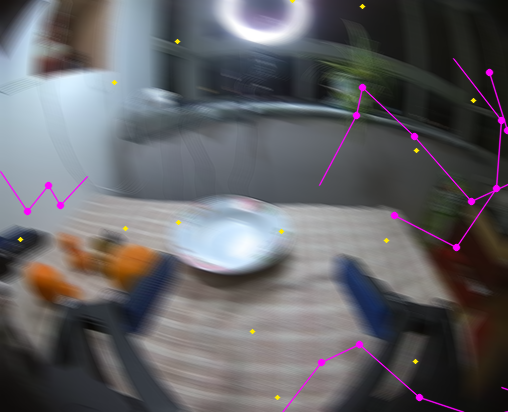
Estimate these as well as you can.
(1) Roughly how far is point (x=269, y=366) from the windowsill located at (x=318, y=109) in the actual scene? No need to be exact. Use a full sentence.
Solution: In the real scene, point (x=269, y=366) and the windowsill located at (x=318, y=109) are separated by 53 cm, point to point.
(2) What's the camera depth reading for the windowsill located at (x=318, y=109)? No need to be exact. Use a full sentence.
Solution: The z-distance from the camera to the windowsill located at (x=318, y=109) is 45 cm.
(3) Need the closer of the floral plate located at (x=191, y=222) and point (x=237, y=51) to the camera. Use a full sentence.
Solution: Of point (x=237, y=51) and the floral plate located at (x=191, y=222), the one nearer the lens is the floral plate located at (x=191, y=222).
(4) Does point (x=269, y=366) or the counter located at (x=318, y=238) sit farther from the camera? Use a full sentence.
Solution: From the camera's viewpoint, the farther of point (x=269, y=366) and the counter located at (x=318, y=238) is the counter located at (x=318, y=238).
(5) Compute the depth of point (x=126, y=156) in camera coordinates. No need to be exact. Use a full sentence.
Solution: In this image, the depth of point (x=126, y=156) is roughly 57 cm.
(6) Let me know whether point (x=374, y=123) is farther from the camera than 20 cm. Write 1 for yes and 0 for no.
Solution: 1
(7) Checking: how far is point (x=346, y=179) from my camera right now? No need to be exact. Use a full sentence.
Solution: The scene depth at point (x=346, y=179) is 55 cm.
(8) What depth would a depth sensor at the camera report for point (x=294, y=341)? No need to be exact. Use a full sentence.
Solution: Seen from the camera, point (x=294, y=341) lies at a depth of 17 cm.
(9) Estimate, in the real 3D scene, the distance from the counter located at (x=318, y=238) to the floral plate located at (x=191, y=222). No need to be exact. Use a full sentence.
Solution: The distance from the counter located at (x=318, y=238) to the floral plate located at (x=191, y=222) is 22 cm.
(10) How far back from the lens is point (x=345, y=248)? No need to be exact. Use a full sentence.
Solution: Measured from the camera, point (x=345, y=248) is 29 cm away.
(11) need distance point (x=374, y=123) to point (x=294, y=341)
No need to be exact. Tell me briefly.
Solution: Straight-line distance, point (x=374, y=123) to point (x=294, y=341): 55 cm.
